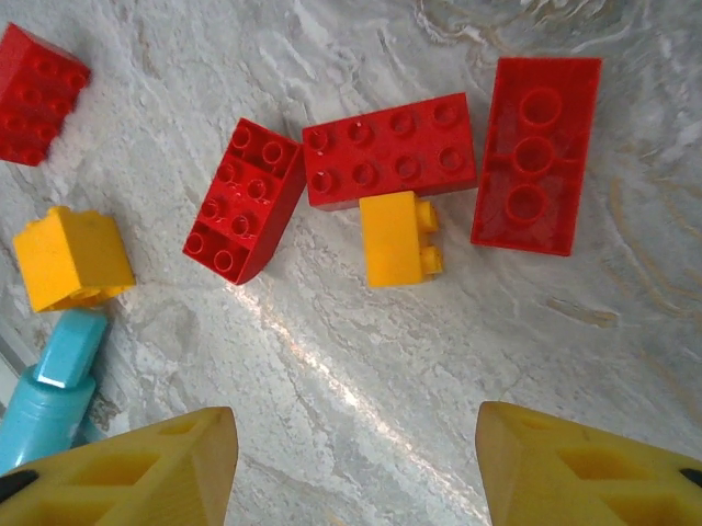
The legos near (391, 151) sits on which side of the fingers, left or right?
Right
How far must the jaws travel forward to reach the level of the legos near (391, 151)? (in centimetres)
9 cm
